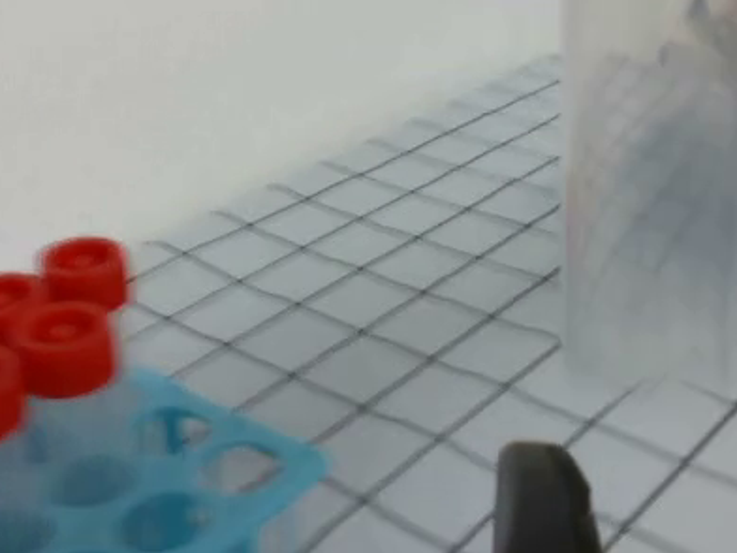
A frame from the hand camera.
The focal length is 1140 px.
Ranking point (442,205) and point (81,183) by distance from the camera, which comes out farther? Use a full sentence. Between point (442,205) and point (81,183), the one lying at greater depth is point (442,205).
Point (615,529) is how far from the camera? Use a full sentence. The distance from the camera to point (615,529) is 0.425 metres.
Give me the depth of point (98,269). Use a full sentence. Along the camera's viewing axis, point (98,269) is 0.363 metres out.
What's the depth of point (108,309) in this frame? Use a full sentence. From where the picture was taken, point (108,309) is about 0.363 metres away.
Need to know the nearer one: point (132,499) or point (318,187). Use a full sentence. The nearer to the camera, of point (132,499) and point (318,187), is point (132,499).
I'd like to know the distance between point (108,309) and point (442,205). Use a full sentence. Going straight from point (108,309) to point (442,205) covers 0.391 metres.
